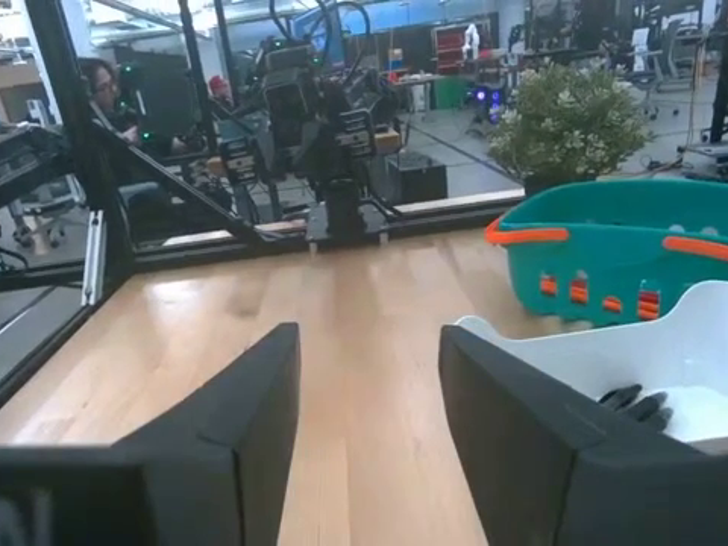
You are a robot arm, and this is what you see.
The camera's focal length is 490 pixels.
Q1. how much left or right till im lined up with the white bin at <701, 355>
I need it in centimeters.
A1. Right by 23.6 centimetres

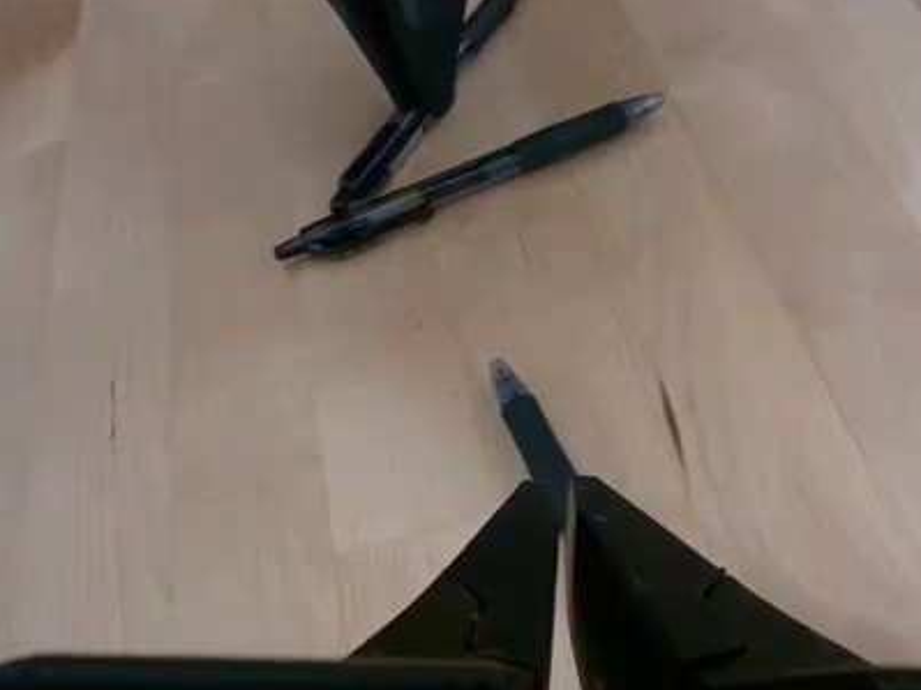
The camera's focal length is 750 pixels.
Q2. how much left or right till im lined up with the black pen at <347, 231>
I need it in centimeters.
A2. Left by 5.7 centimetres

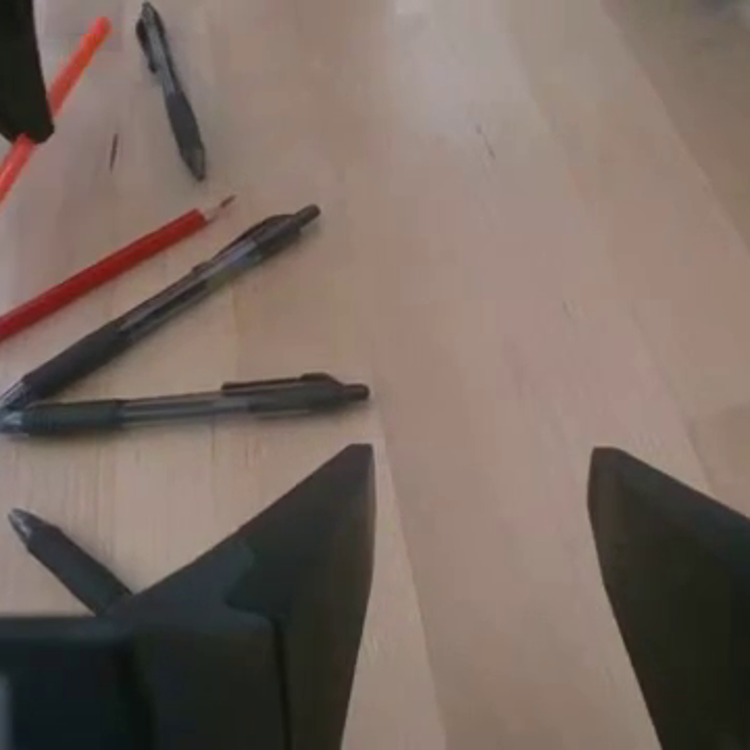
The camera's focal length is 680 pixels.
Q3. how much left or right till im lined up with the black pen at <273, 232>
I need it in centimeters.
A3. Left by 7.2 centimetres

